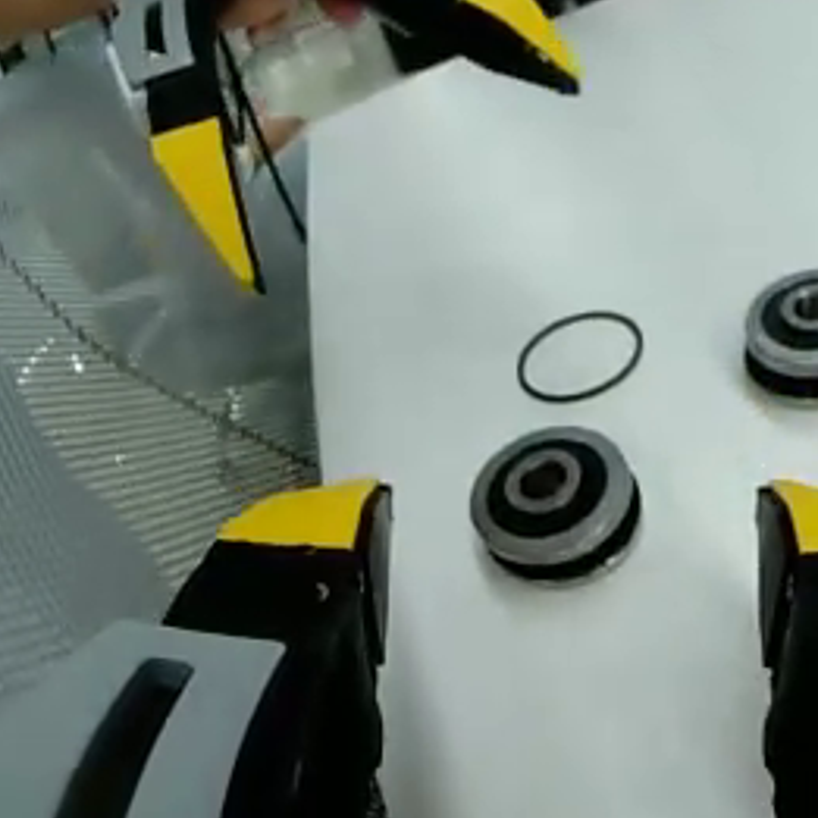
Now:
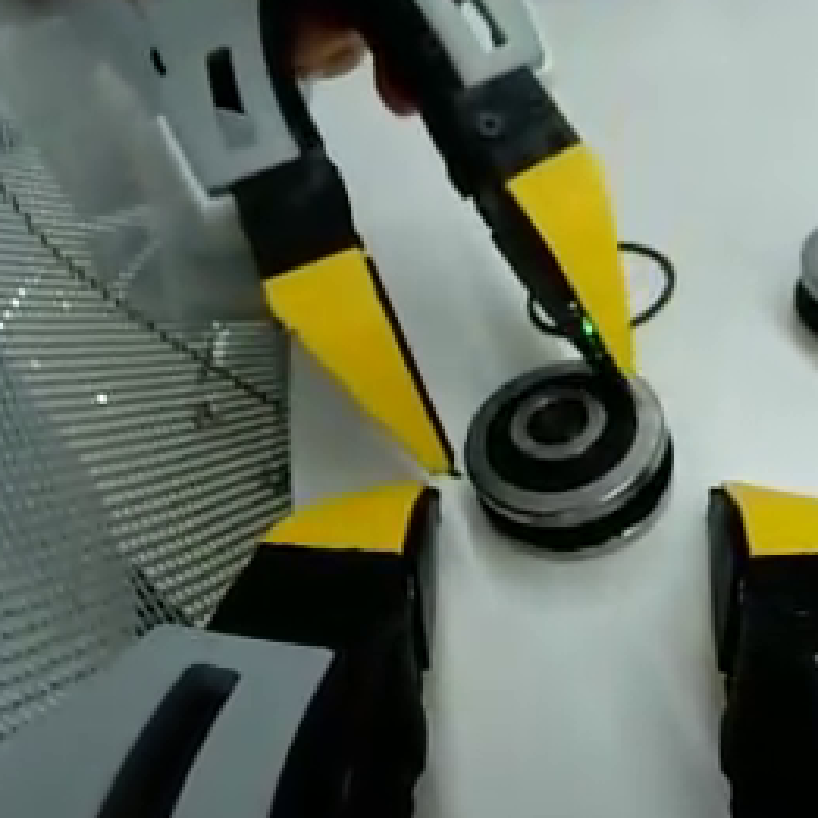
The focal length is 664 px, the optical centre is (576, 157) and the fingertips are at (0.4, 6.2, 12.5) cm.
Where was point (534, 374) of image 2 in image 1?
[523, 440]
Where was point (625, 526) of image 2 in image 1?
[607, 557]
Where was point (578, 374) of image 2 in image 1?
[558, 439]
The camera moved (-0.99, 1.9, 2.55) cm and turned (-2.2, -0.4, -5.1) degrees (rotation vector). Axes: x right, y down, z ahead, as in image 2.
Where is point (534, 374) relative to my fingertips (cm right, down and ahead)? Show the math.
Match in image 1: (523, 440)
Lens distortion: too large to triangulate
Depth ≈ 14.1 cm
Right of the camera ≈ -0.9 cm
Down from the camera ≈ 4.8 cm
From the fingertips = (right, down, depth) - fingertips = (-0.9, 4.8, 14.1) - (0.4, 6.2, 12.5) = (-1.3, -1.4, 1.6) cm
Between the fingers? no
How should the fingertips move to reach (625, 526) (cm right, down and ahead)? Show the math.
Match in image 1: (607, 557)
Lens distortion: too large to triangulate
Depth ≈ 11.5 cm
Right of the camera ≈ 1.0 cm
Down from the camera ≈ 7.2 cm
From the fingertips = (right, down, depth) - fingertips = (1.0, 7.2, 11.5) - (0.4, 6.2, 12.5) = (0.6, 1.0, -1.0) cm
Between the fingers? maybe
